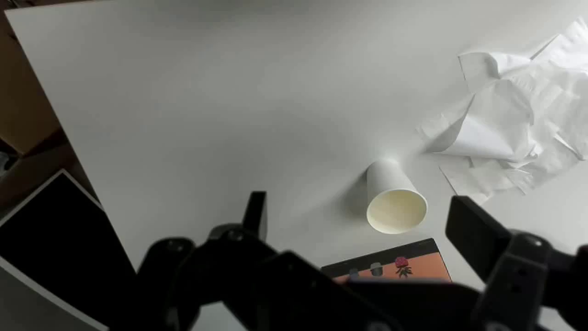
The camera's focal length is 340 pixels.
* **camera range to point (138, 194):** 25.1 in
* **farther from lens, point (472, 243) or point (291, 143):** point (291, 143)
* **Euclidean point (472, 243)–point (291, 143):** 17.5 in
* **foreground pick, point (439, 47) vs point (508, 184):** point (439, 47)
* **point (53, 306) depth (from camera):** 45.7 in
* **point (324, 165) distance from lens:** 23.2 in
